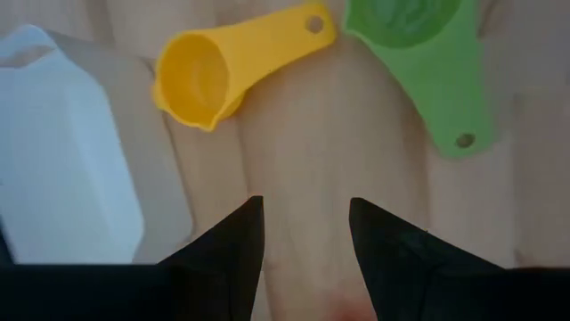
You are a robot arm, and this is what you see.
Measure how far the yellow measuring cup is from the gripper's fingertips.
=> The yellow measuring cup sits 15.5 cm from the gripper's fingertips.
